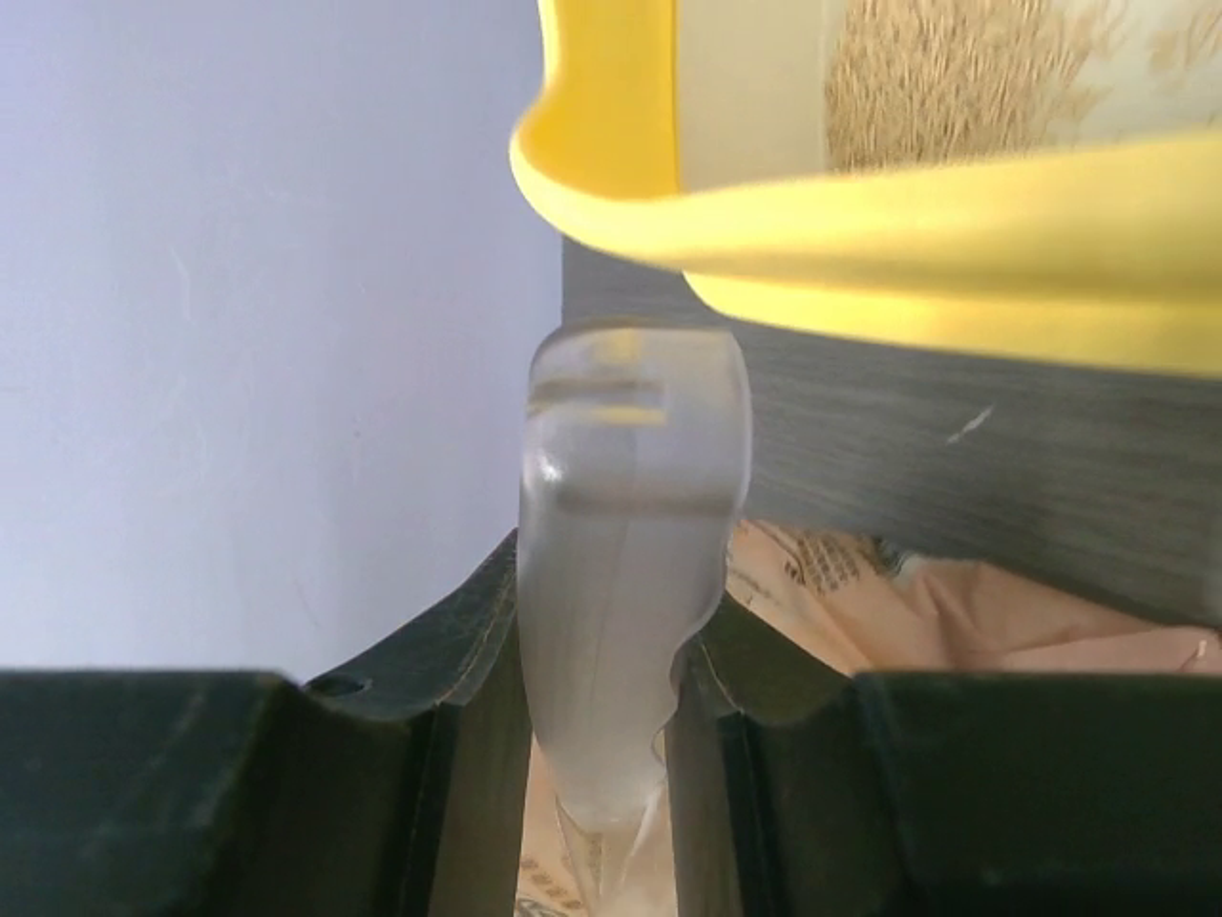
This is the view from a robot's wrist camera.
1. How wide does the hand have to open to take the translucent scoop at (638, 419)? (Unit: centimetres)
3.0
